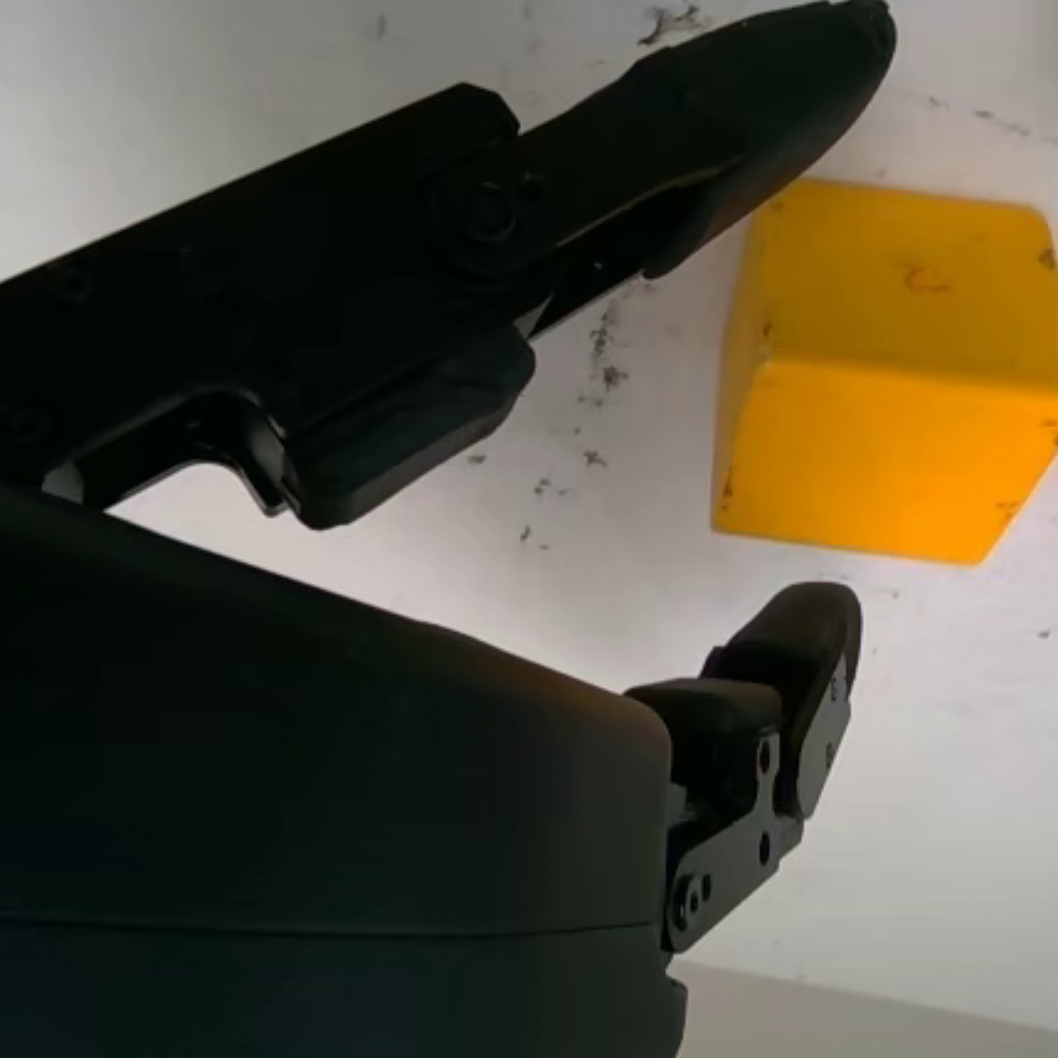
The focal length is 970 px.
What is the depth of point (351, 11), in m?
0.154
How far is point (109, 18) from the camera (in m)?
0.160
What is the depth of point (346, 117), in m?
0.169
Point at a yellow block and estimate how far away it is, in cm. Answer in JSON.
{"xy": [898, 368], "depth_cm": 14.2}
